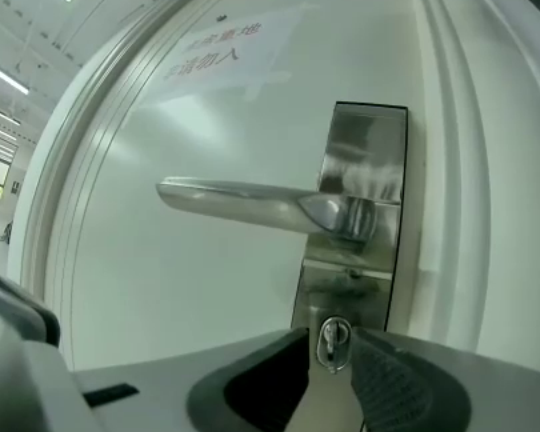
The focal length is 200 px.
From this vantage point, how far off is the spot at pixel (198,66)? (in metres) It's about 0.315 metres away.
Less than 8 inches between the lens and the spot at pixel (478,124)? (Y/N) Y
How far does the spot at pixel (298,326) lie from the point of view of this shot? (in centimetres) It's about 13.1 centimetres away.
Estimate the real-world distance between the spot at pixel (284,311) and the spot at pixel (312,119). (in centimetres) Somewhere around 17.6 centimetres.
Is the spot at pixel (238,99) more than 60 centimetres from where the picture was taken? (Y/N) N
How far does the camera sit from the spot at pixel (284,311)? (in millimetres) That's 147 millimetres.
